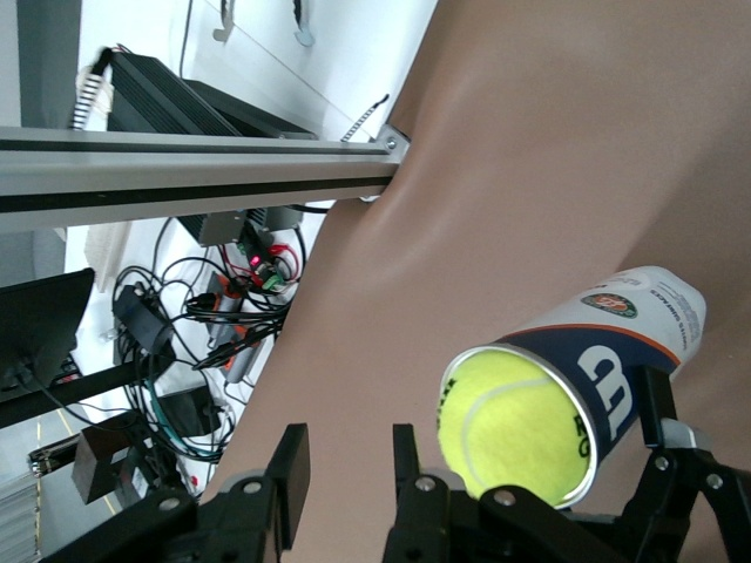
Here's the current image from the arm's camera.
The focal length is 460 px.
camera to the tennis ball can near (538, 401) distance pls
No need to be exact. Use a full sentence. From the lens, the tennis ball can near (538, 401) is about 18 cm away.
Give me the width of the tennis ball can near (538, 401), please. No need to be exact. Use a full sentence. Edge to edge, the tennis ball can near (538, 401) spans 7 cm.
